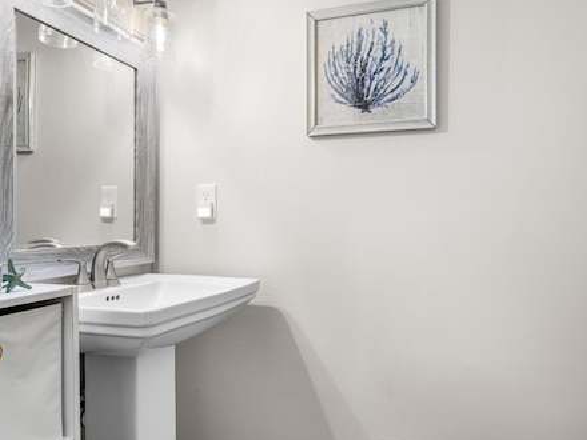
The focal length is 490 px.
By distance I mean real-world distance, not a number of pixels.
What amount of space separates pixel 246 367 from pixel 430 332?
68 cm

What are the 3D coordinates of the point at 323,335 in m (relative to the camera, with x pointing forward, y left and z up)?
(1.70, -0.10, -0.40)

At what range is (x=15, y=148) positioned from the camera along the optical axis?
1.35m

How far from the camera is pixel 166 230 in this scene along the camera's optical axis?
76.0 inches

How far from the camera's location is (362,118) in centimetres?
163

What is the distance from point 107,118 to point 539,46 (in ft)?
4.59

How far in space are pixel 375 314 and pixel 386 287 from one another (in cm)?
10

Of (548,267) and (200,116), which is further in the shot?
(200,116)

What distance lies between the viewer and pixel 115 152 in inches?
68.7

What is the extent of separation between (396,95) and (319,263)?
0.61 metres

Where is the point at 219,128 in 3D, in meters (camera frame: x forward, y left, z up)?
(1.84, 0.27, 0.34)

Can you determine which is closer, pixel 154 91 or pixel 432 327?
pixel 432 327

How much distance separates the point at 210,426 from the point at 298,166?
3.35ft

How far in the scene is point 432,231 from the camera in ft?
5.11

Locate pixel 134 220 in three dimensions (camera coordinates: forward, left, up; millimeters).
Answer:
(1809, 575, -2)

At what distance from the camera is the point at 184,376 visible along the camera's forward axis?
1909mm

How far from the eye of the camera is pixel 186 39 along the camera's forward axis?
190 cm

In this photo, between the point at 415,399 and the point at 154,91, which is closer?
the point at 415,399

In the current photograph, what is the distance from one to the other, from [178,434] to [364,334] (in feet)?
2.78

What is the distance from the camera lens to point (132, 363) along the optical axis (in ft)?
4.51

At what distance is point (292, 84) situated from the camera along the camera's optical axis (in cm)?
173
